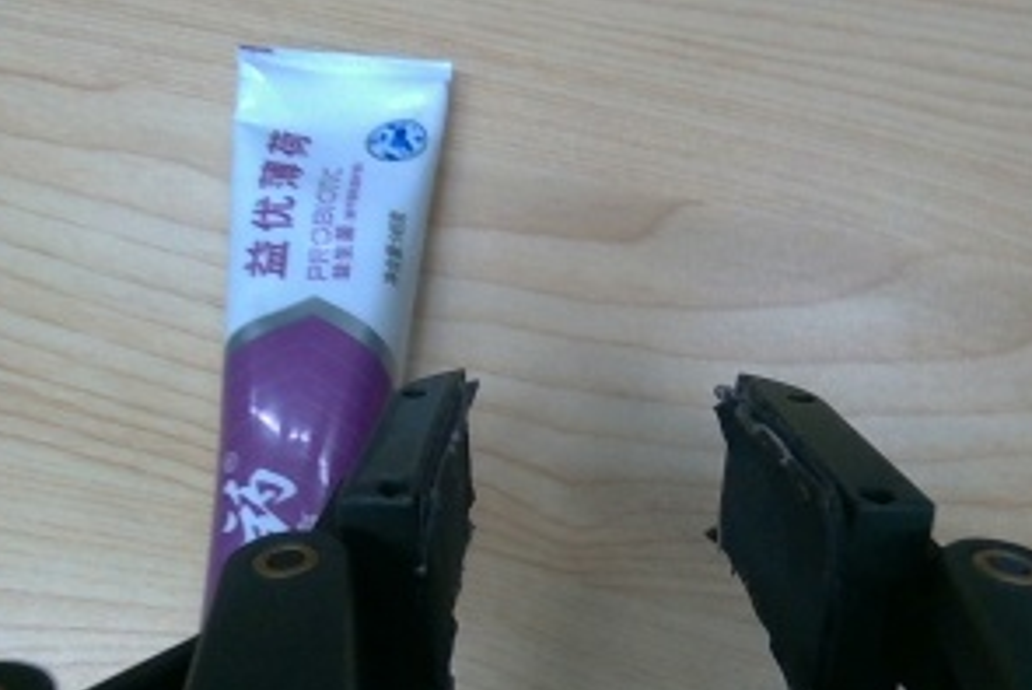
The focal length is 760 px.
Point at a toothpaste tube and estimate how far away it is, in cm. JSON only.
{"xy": [341, 113], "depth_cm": 16.3}
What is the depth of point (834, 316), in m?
0.160
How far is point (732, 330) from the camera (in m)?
0.160
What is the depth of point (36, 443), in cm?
15.6
